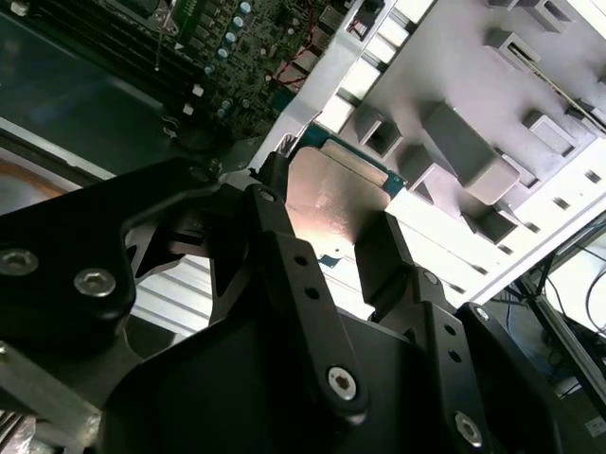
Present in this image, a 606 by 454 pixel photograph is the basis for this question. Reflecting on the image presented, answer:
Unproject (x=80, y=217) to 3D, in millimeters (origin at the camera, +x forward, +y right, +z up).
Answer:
(74, -44, 2)

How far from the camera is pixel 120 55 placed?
0.326m

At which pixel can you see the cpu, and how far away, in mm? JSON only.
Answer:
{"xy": [334, 196], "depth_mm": 145}

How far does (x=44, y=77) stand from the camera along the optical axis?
0.278m

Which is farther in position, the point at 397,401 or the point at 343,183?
the point at 343,183

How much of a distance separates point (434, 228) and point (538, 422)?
1.242 ft

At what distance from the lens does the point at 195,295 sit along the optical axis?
0.518 metres

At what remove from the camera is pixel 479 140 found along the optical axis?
271 mm

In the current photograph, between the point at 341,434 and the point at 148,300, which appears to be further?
the point at 148,300

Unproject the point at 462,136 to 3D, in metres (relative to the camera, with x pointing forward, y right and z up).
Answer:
(0.294, 0.127, 0.070)

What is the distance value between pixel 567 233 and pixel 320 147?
17.25 inches

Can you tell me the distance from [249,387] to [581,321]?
73.59 inches

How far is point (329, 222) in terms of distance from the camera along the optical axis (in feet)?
0.498

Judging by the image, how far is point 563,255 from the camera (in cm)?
128.3

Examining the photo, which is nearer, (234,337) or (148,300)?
(234,337)

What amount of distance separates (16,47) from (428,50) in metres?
0.336

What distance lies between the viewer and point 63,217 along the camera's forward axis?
0.072m

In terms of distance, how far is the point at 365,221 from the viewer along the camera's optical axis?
15.1 cm
